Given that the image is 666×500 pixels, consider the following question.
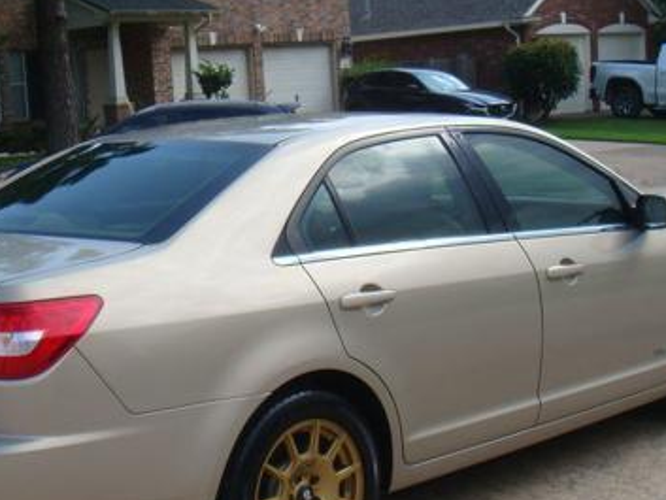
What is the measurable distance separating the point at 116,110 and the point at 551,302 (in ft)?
79.6

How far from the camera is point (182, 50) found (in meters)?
31.6

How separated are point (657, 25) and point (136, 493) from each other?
135ft

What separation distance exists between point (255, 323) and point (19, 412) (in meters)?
0.82

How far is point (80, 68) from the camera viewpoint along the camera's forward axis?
3083 cm

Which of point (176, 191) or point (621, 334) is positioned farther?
point (621, 334)

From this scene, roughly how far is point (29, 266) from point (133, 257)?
319 millimetres

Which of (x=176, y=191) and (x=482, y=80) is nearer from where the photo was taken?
(x=176, y=191)

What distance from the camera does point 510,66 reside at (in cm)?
3542

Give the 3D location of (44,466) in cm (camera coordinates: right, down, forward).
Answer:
(-83, 62, 373)

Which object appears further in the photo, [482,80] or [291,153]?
[482,80]

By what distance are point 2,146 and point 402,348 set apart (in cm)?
2458

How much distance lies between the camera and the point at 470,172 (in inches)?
207

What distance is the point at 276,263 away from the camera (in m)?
4.35

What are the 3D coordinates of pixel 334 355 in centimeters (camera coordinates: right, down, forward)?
(1, 35, 437)

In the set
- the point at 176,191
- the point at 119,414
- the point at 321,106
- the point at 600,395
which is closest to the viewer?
the point at 119,414

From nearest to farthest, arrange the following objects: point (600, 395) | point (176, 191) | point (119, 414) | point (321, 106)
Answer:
point (119, 414), point (176, 191), point (600, 395), point (321, 106)

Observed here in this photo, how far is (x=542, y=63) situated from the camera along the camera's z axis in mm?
34649

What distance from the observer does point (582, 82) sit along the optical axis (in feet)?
132

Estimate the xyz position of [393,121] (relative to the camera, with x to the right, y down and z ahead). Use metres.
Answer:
(0.23, -0.50, 5.16)

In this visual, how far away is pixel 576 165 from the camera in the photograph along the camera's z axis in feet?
19.1

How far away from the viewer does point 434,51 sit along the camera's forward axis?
40785 millimetres

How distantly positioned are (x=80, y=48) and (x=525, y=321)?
26.9 metres
